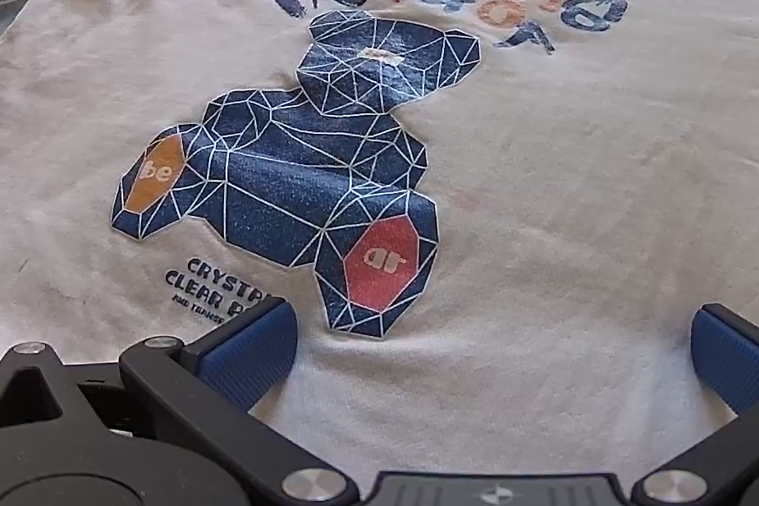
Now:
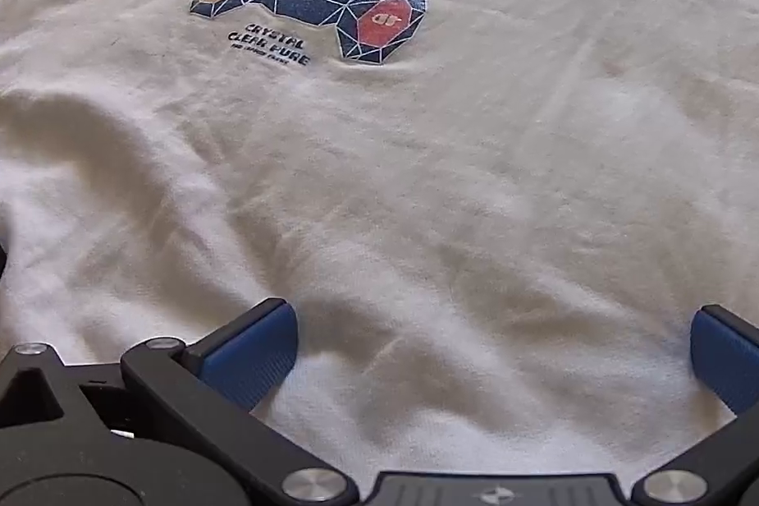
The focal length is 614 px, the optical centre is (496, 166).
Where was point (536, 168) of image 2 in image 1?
out of view
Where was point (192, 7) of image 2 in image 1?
[114, 217]
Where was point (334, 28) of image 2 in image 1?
[309, 276]
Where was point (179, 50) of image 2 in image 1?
[99, 298]
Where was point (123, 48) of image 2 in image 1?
[34, 280]
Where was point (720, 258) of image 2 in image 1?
out of view
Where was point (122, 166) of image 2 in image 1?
hidden
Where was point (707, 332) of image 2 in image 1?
on the gripper
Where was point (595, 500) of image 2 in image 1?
on the gripper
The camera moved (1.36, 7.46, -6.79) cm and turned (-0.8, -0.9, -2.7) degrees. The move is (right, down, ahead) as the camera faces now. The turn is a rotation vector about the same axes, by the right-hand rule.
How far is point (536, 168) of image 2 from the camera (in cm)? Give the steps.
Same point in image 1: out of view, so can't triangulate
Depth ≈ 18.2 cm
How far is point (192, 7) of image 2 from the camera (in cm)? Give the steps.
Same point in image 1: (114, 217)
Lens distortion: too large to triangulate
Depth ≈ 23.1 cm
